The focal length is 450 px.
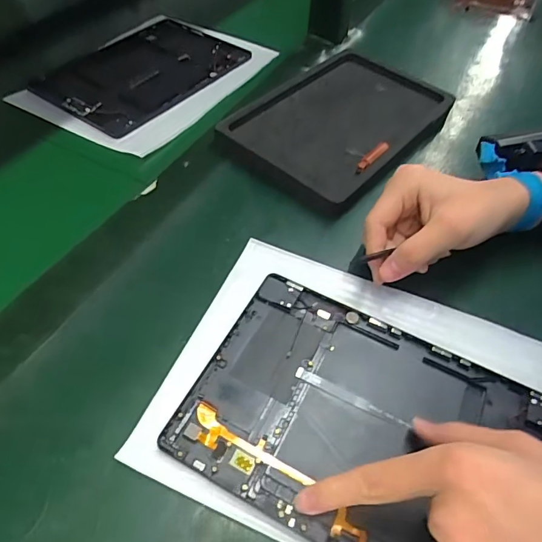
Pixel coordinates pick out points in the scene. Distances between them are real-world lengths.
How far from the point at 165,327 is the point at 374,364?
15.8cm

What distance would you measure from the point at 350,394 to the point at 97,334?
0.612ft

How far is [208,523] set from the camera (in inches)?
10.11

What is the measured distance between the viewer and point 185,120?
50.1 cm

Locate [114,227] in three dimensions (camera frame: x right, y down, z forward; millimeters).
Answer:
(-135, -38, 387)

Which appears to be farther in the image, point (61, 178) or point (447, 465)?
point (61, 178)

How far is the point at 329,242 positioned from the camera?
393mm

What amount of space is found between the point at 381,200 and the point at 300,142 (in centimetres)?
14.3

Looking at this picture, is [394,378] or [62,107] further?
[62,107]

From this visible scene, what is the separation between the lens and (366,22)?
63.0cm

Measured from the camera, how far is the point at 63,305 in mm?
338

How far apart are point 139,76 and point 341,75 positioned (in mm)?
248

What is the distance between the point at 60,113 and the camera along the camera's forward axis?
0.491 meters

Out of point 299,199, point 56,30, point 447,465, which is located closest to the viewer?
point 447,465

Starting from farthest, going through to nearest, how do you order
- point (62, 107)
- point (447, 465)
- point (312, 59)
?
point (312, 59) → point (62, 107) → point (447, 465)

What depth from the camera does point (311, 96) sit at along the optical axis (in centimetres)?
50.0

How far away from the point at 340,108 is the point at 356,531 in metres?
0.408

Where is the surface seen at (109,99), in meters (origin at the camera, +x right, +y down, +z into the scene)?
(-0.185, -0.197, 0.513)

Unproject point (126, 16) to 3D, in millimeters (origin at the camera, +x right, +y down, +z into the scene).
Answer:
(-220, -387, 681)

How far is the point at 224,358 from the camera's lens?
1.046 ft

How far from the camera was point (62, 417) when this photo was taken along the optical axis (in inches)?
11.33

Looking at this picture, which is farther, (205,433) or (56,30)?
(56,30)

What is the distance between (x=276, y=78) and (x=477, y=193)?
29.6cm
